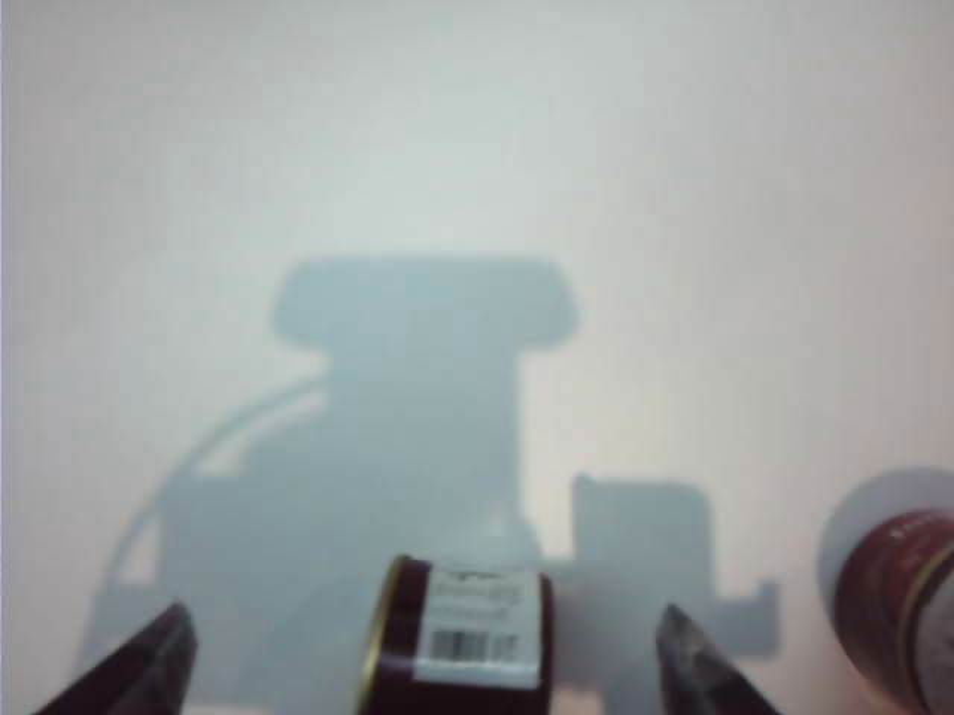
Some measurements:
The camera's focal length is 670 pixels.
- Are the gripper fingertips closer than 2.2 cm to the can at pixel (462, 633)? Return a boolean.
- False
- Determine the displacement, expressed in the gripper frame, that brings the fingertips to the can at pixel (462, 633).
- Right: 0.4 cm; down: 3.4 cm; forward: 2.7 cm
